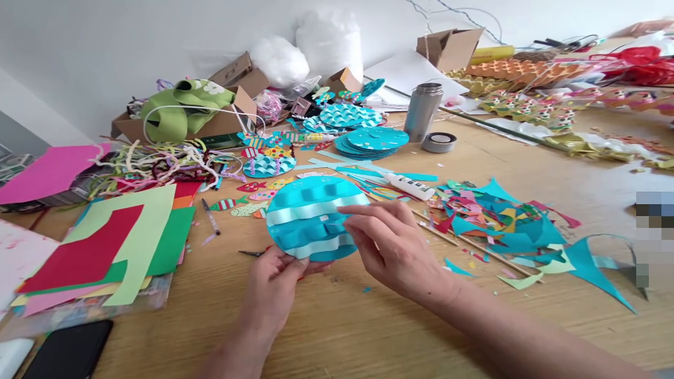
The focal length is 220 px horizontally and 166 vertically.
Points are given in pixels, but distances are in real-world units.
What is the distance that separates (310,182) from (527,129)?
63.3 cm

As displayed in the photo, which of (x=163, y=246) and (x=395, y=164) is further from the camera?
(x=395, y=164)

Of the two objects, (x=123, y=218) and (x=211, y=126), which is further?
(x=211, y=126)

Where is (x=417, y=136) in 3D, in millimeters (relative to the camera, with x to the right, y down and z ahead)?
(205, -186, 595)

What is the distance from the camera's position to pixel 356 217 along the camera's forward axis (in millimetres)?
235

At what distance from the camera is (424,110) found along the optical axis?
0.538 metres

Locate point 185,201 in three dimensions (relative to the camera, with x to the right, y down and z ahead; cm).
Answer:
(-34.3, 3.9, 45.4)

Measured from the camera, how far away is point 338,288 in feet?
1.081

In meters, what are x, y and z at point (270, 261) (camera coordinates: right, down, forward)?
(-0.080, 0.112, 0.268)

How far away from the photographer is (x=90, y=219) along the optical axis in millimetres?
413

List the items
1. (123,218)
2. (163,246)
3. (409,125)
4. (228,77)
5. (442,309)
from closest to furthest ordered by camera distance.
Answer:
1. (442,309)
2. (163,246)
3. (123,218)
4. (409,125)
5. (228,77)

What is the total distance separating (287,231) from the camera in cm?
28.7

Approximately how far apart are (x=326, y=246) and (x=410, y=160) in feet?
1.193

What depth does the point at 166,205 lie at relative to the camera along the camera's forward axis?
1.403 feet

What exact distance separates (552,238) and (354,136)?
0.417 meters

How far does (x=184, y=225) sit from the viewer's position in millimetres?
398

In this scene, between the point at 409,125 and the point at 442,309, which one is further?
the point at 409,125

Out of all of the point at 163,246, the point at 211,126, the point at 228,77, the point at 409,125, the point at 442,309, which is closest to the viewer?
the point at 442,309

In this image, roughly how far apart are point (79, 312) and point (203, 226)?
215 millimetres

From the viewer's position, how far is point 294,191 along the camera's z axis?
0.292 metres

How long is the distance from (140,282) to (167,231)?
0.110 meters

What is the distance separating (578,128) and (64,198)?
4.333 ft

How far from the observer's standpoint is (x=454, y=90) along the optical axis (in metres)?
0.789
